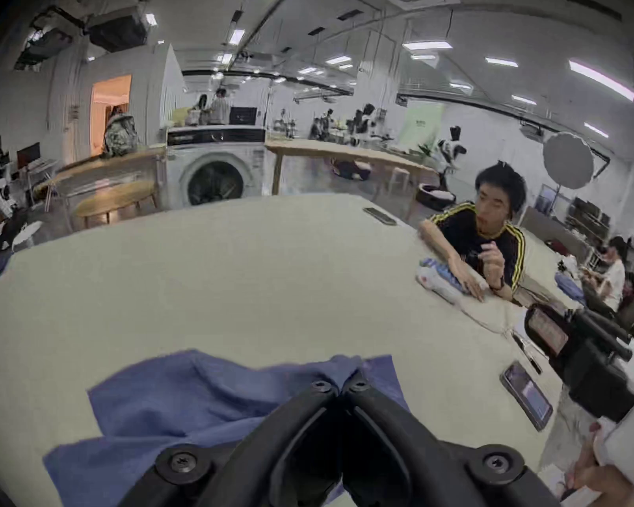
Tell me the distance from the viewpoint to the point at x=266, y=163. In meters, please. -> Roughly 1.352 meters.
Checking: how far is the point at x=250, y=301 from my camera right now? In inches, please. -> Estimated at 16.4 inches.
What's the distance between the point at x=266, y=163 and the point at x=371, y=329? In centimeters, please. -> It comes to 127.1 centimeters.
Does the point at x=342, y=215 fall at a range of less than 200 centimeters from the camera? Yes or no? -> yes
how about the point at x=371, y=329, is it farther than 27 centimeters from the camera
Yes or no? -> yes
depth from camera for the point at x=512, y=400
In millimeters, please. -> It's 248 millimeters away.
